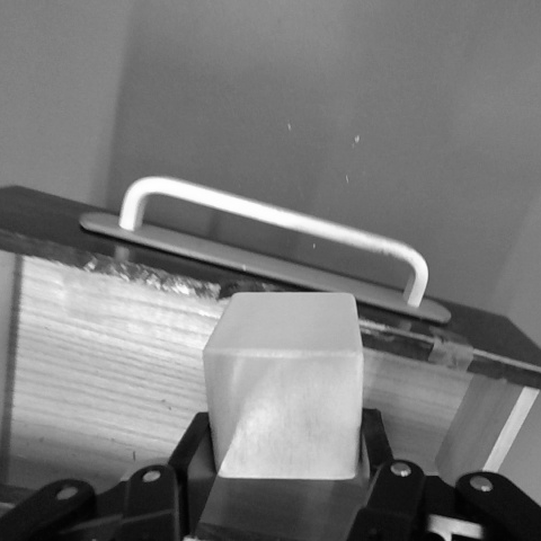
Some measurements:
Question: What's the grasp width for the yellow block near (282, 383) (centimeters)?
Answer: 4.9 cm

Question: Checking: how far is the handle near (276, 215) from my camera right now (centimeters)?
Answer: 22.6 cm

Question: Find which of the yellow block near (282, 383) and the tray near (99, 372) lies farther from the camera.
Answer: the tray

